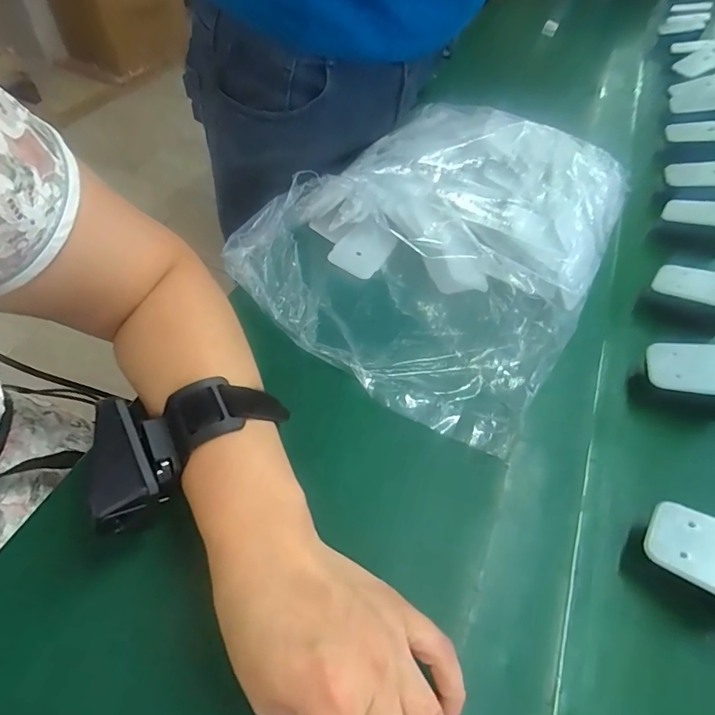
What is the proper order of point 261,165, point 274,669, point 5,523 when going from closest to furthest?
1. point 274,669
2. point 5,523
3. point 261,165

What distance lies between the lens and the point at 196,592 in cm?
23.9

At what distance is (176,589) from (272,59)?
42.2 centimetres

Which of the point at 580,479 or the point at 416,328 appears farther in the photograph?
the point at 416,328

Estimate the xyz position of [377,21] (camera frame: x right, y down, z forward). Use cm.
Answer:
(1.7, -28.9, 38.2)

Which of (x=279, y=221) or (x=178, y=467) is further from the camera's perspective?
(x=279, y=221)

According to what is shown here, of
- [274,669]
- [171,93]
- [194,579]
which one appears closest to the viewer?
[274,669]

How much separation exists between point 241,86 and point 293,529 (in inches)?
15.74

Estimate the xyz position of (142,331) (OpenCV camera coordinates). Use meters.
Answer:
(-0.123, -0.015, 0.254)

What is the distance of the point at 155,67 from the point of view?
165.4cm

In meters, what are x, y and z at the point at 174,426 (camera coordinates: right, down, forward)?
(-0.096, 0.036, 0.231)

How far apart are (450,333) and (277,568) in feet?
0.720

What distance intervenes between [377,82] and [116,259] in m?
0.338

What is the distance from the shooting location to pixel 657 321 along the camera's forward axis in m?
0.376

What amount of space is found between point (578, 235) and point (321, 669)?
1.149 ft

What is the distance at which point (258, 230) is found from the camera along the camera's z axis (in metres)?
0.355

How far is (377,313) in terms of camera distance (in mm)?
368

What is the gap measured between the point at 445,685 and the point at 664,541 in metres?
0.148

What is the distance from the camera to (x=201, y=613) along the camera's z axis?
0.235 metres

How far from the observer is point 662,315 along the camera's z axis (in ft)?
1.231

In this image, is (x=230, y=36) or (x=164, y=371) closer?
(x=164, y=371)

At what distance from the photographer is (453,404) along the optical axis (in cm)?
31.1

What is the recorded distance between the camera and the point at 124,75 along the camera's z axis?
167.4 cm
